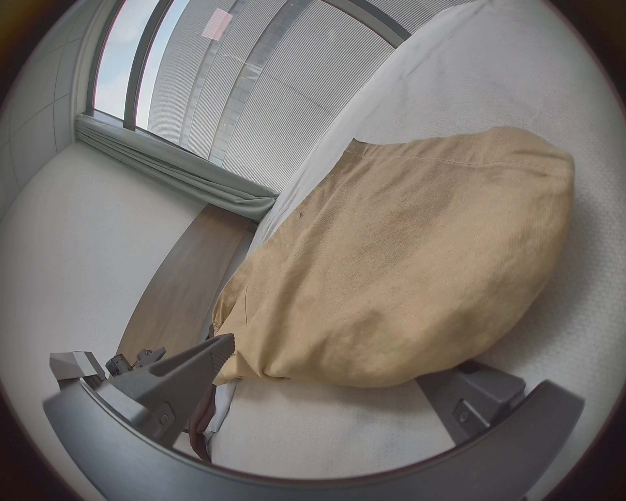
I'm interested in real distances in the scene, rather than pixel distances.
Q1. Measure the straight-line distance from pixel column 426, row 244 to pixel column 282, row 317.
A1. 4.2 inches.

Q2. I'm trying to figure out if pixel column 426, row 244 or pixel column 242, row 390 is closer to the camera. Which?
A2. Pixel column 426, row 244.

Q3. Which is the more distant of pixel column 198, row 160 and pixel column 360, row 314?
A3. Pixel column 198, row 160.

